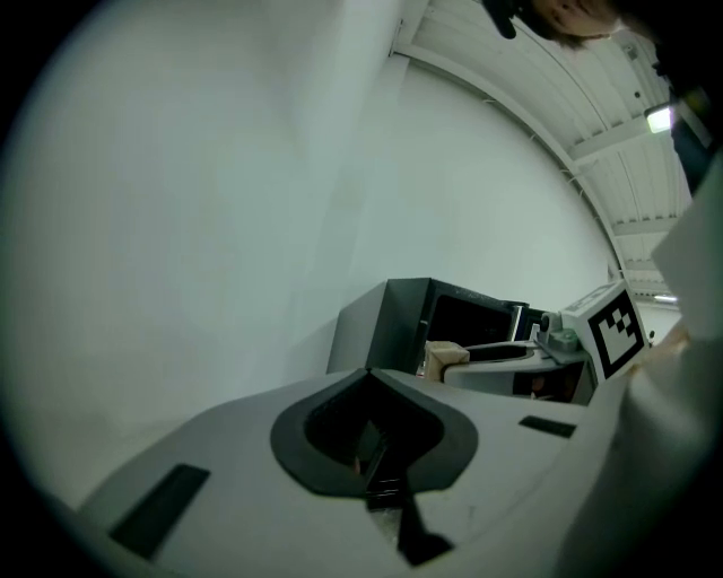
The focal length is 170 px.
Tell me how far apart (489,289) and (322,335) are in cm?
90.1

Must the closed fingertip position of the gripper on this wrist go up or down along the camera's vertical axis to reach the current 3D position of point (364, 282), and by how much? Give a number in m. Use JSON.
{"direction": "up", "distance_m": 0.072}

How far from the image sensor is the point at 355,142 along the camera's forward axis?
2.077 feet

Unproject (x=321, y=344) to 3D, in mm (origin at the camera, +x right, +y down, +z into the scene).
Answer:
(-170, 226, 635)

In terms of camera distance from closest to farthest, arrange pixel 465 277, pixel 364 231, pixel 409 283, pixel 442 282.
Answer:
pixel 442 282 < pixel 409 283 < pixel 364 231 < pixel 465 277

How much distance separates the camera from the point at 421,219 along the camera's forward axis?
745 millimetres

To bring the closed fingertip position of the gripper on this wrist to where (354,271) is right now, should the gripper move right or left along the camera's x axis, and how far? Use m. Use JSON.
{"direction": "left", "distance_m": 0.053}

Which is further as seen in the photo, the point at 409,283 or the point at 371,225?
the point at 371,225

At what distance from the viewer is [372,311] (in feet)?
2.395

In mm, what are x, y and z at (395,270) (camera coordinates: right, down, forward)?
(136, -74, 738)

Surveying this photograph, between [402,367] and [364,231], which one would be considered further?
[364,231]

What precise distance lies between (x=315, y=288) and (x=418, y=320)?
394 mm

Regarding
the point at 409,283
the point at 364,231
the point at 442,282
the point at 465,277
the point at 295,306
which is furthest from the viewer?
the point at 465,277

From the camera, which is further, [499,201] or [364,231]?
[499,201]

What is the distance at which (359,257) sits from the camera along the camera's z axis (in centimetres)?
70.7

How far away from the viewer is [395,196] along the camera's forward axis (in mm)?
719

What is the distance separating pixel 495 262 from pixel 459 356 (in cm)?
96.3

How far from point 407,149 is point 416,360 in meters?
0.945

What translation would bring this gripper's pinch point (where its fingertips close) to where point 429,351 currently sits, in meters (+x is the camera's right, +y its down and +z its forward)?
(0.058, 0.013, 0.052)

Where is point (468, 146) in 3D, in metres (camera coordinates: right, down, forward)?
(0.637, -0.873, 0.776)

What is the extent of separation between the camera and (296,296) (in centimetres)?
60.6

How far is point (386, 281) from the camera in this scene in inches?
28.87

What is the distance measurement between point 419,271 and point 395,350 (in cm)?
41.4

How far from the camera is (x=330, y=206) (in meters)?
0.623

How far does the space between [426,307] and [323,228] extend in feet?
1.538

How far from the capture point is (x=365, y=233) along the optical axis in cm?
70.5

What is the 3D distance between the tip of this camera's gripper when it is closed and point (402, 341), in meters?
0.362
